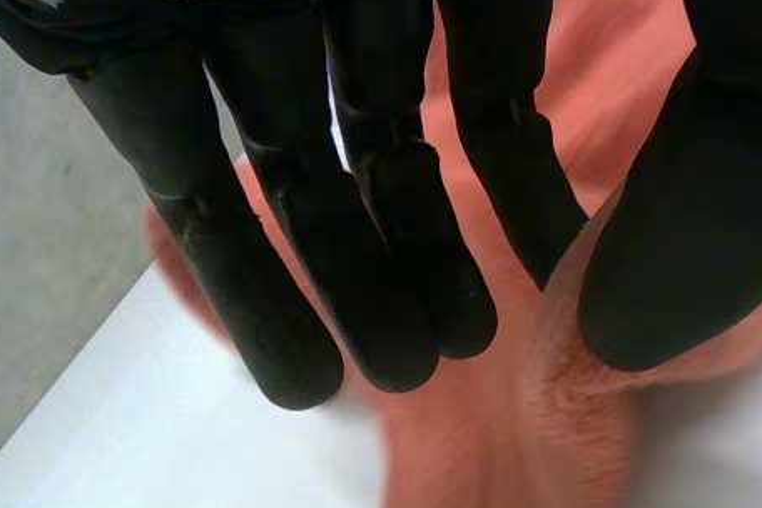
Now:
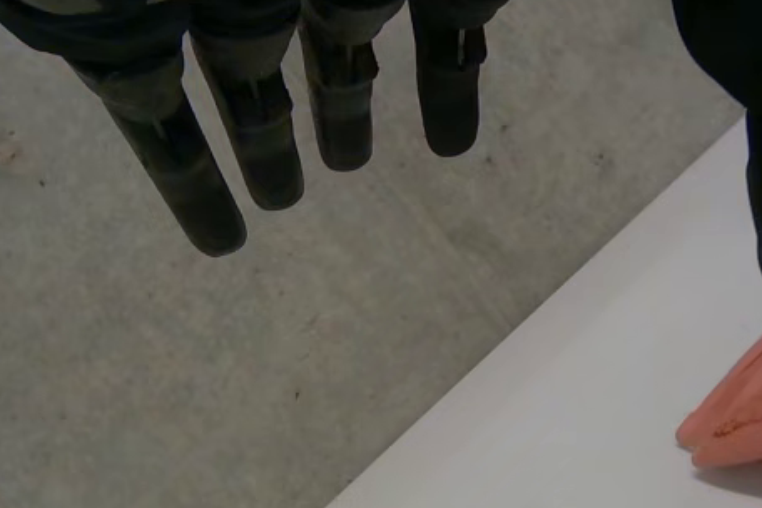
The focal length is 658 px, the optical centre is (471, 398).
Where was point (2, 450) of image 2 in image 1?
out of view
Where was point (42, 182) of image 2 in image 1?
out of view
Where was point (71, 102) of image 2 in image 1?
out of view
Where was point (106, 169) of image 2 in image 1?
out of view
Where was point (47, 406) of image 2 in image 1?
out of view
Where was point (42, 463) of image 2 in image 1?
out of view
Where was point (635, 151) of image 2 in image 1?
out of view
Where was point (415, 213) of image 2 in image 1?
out of view
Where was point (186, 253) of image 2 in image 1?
out of view
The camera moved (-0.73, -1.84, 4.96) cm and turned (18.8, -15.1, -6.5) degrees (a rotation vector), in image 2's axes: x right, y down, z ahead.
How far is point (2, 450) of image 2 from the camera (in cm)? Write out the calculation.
Same point in image 1: out of view, so can't triangulate
Estimated depth ~ 54.8 cm
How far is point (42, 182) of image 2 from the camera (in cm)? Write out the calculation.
Same point in image 1: out of view, so can't triangulate
Estimated depth ~ 54.7 cm
